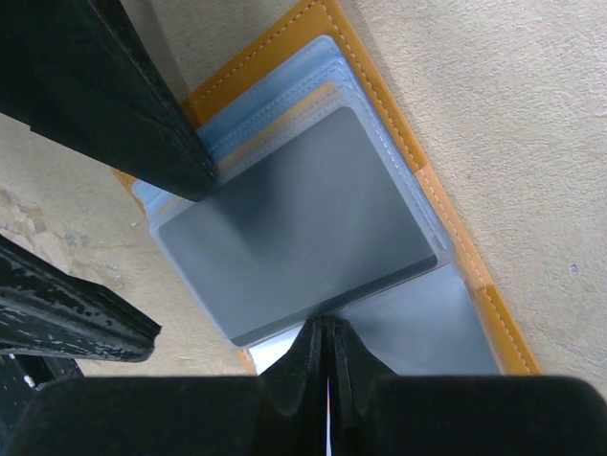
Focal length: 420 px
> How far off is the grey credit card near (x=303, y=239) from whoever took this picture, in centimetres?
approx. 13.6 cm
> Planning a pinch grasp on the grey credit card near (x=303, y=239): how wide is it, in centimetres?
approx. 5.4 cm
